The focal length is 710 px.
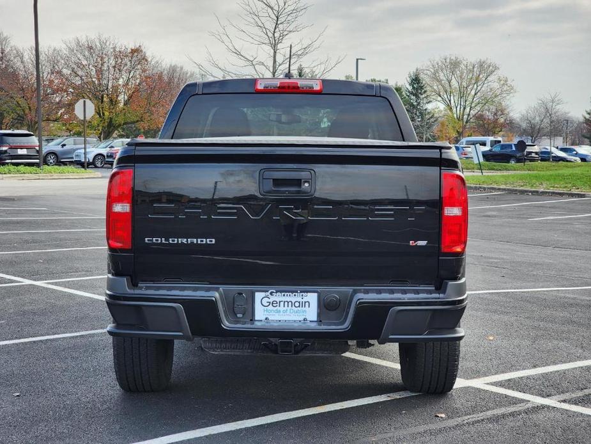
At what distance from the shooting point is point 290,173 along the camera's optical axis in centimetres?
362

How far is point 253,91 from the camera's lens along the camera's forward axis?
515cm

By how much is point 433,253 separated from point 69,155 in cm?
3682

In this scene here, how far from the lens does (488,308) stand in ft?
22.6

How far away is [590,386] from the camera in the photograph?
452cm

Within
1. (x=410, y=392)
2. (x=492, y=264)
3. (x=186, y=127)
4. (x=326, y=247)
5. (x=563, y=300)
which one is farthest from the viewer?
(x=492, y=264)

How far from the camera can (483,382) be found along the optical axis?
4.62 meters

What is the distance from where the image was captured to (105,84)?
53.3 m

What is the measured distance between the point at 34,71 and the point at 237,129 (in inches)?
2121

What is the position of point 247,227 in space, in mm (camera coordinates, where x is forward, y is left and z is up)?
(3607, 243, -28)

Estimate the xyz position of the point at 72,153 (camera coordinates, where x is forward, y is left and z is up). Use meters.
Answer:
(37.97, 11.90, 3.67)

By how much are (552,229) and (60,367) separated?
1153 centimetres

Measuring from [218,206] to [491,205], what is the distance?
17.6m

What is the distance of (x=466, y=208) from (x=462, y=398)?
1.30 metres

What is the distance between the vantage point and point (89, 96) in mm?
53219

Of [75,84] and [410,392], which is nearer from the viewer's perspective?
[410,392]

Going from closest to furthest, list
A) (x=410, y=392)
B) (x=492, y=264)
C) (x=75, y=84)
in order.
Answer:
(x=410, y=392) → (x=492, y=264) → (x=75, y=84)

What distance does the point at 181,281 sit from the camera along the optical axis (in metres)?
3.68

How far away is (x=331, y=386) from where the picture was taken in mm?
4559

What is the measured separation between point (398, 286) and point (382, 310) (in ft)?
0.49

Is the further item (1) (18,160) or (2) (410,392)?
(1) (18,160)

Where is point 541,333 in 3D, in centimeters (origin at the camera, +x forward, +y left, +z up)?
(590, -204, -92)

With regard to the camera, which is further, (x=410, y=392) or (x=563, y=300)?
(x=563, y=300)
